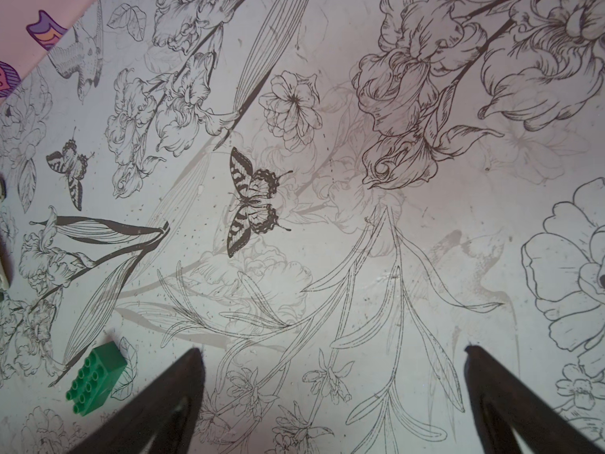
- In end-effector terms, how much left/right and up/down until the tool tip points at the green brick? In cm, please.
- Left 23.4 centimeters; down 16.5 centimeters
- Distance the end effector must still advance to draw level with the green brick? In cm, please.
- 11.2 centimeters
